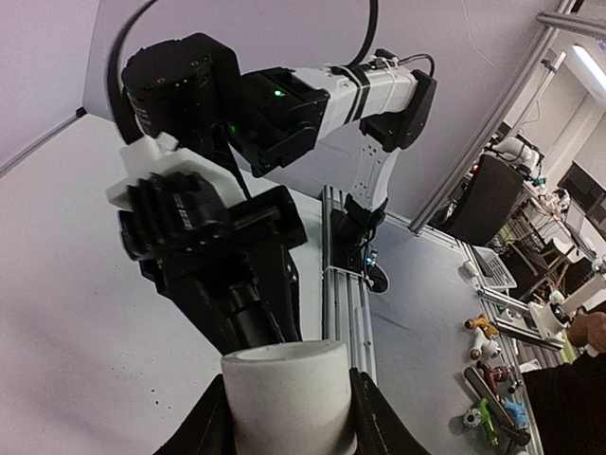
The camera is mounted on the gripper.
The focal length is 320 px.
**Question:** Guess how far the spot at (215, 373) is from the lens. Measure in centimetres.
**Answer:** Its depth is about 41.2 cm.

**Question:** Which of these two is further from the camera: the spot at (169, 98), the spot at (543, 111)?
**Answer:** Farther: the spot at (543, 111)

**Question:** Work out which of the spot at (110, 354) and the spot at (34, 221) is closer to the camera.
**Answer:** The spot at (110, 354) sits closer.

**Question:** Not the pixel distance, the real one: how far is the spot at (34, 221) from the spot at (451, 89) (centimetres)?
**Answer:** approx 94.1 cm

